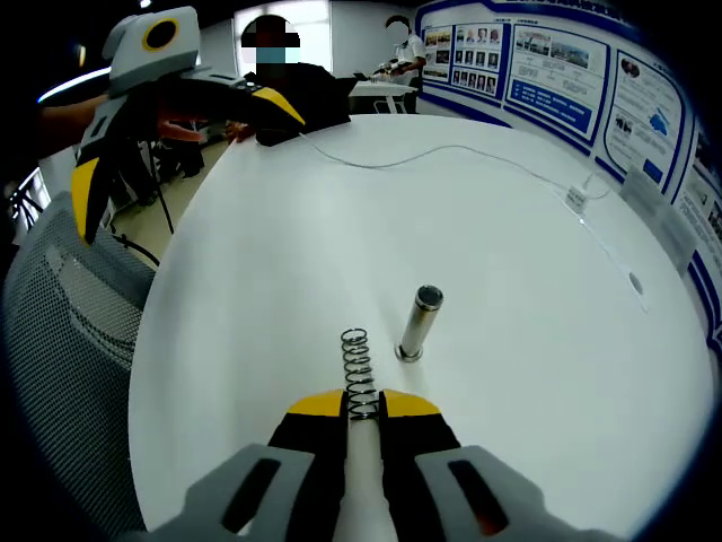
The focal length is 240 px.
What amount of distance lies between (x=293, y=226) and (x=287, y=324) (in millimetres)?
105

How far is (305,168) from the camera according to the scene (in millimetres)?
302

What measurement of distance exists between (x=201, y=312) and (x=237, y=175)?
9.97 inches

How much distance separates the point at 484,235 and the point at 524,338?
4.35 inches

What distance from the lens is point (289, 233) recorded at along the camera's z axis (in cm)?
20.9

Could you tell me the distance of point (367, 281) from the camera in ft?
0.57

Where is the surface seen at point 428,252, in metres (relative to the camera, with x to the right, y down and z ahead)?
(0.052, -0.022, 0.193)

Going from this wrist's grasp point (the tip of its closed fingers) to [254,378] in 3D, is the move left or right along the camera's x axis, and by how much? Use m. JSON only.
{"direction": "left", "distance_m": 0.071}

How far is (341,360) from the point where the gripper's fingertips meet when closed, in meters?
0.02

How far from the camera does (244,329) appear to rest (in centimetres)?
14.6

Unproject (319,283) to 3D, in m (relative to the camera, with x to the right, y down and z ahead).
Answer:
(-0.033, 0.004, 0.171)

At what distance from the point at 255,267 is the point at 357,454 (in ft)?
0.52

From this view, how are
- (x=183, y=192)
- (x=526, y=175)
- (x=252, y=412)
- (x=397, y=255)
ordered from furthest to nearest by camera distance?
(x=183, y=192), (x=526, y=175), (x=397, y=255), (x=252, y=412)

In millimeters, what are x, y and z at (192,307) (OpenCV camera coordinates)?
(-140, 23, 155)

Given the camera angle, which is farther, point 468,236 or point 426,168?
point 426,168

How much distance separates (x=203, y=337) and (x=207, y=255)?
91 mm

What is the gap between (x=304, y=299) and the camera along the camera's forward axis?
0.16m

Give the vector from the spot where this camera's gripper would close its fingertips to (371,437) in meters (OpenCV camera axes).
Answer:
(-0.001, 0.022, -0.020)

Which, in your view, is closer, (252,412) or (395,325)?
(252,412)

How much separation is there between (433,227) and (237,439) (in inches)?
9.04

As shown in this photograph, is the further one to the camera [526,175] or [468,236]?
[526,175]

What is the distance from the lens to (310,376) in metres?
0.13

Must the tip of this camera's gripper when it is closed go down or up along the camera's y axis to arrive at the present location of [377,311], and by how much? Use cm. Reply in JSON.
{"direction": "up", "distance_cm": 4.0}

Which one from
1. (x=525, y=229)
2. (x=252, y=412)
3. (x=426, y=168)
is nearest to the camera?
(x=252, y=412)

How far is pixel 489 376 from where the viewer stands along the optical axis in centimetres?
12.5

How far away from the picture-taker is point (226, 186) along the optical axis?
11.18 inches

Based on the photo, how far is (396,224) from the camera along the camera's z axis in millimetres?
217
